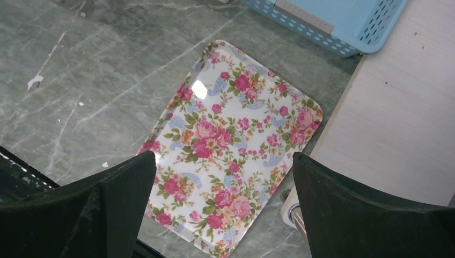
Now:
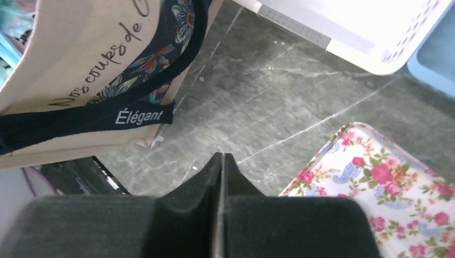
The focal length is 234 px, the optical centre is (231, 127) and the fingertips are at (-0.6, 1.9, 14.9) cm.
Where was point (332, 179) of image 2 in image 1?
[207, 93]
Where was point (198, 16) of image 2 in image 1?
out of view
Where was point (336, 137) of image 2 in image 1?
[205, 55]
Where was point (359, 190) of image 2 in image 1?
[228, 99]
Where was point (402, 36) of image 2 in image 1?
out of view
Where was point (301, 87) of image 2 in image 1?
[175, 18]
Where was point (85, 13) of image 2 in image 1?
out of view
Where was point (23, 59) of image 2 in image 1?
out of view
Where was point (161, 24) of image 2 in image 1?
out of view
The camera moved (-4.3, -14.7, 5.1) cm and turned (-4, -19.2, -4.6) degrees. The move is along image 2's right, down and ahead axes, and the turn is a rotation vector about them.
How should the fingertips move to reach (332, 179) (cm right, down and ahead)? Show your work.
Match in image 1: (207, 93)
Lens distortion: small
Without the rotation = (207, 93) rotated by (4, 19.2, 4.6) degrees = (290, 76)
Parallax in y = 76 - 179 = -103 px
Pixels from centre = 76 - 127 = -51 px
Depth = (focal length * move down - pixels from centre * move ahead) / parallax = (234 * (-14.7) - (-51) * 5.1) / (-103) = (-3439.8 - (-260.1)) / (-103) = -3179.7 / (-103) = 30.9 cm
Right of the camera = (x - centre x) * depth / focal length = (332 - 231) * 30.9 / 234 = 13.3 cm
Down from the camera = (y - centre y) * depth / focal length = (179 - 127) * 30.9 / 234 = 6.9 cm
From the fingertips = (right, down, depth) - fingertips = (13.3, 6.9, 30.9) - (-0.6, 1.9, 14.9) = (13.9, 5.0, 16.0) cm
Between the fingers? no
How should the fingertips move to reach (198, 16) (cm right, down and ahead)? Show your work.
Match in image 1: out of view, so can't triangulate
Depth ~ 24.5 cm
Right of the camera ~ -3.5 cm
Down from the camera ~ -11.8 cm
From the fingertips = (right, down, depth) - fingertips = (-3.5, -11.8, 24.5) - (-0.6, 1.9, 14.9) = (-2.9, -13.7, 9.6) cm
Between the fingers? no
